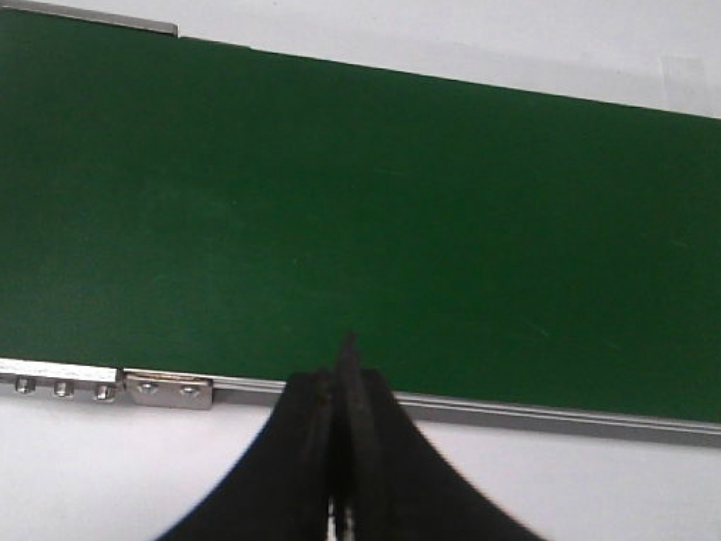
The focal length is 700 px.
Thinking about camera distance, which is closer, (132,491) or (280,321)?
(280,321)

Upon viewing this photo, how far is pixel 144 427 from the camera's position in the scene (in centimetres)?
31.9

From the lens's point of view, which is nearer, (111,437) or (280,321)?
(280,321)

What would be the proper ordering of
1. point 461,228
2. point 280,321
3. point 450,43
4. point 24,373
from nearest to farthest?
1. point 24,373
2. point 280,321
3. point 461,228
4. point 450,43

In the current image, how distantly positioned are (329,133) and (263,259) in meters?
0.07

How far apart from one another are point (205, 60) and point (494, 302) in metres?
0.17

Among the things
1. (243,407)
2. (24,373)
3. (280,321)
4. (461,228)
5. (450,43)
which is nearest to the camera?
(24,373)

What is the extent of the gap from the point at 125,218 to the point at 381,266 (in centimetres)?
10.7

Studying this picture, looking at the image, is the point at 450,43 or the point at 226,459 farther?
the point at 450,43

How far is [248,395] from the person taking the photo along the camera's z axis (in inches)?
13.09

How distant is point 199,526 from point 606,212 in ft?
0.95

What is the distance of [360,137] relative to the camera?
311 mm

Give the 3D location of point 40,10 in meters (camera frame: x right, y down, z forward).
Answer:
(-0.138, -0.112, 0.297)

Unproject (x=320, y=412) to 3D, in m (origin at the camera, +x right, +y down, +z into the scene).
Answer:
(-0.006, 0.021, 0.104)

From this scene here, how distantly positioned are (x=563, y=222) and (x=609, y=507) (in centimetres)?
14.5

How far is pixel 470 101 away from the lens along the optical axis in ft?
1.07

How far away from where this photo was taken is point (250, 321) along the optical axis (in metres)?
0.28

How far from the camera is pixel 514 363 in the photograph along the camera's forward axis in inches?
11.45

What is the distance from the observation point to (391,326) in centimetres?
28.6

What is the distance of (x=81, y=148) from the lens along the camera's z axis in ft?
0.93

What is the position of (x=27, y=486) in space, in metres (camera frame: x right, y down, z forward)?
(-0.145, 0.094, 0.301)

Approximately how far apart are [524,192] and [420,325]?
0.266ft

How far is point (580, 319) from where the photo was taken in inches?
11.95
